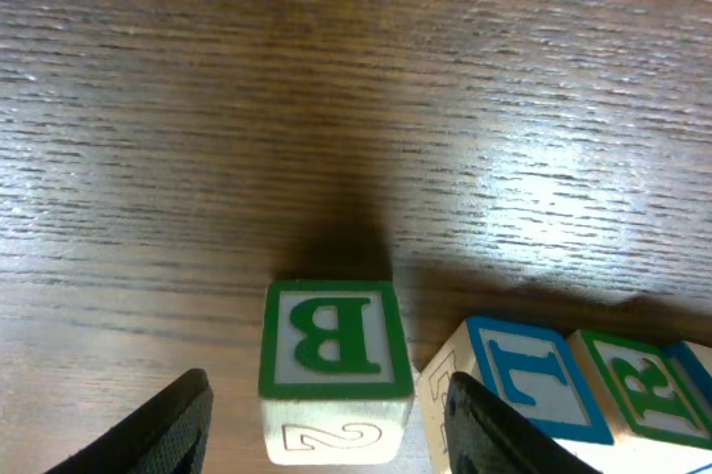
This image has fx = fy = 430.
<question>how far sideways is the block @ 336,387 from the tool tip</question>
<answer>0.2 cm right</answer>
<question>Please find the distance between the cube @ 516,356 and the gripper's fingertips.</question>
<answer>4.7 cm</answer>
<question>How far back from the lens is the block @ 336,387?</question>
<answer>7.9 cm</answer>
